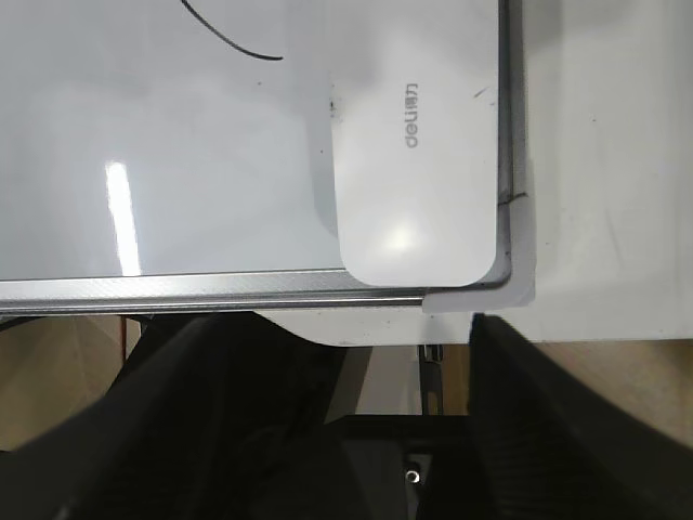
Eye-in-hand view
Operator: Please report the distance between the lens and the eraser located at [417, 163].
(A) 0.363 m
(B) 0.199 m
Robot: (B)
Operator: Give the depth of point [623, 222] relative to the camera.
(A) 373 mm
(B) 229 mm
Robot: (B)
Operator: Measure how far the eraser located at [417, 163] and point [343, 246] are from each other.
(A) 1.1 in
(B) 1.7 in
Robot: (B)
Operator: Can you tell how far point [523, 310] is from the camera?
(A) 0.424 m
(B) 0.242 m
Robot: (B)
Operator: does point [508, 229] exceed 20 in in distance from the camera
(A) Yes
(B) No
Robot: (B)
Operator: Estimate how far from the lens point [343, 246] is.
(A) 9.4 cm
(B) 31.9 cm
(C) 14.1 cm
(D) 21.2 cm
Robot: (D)
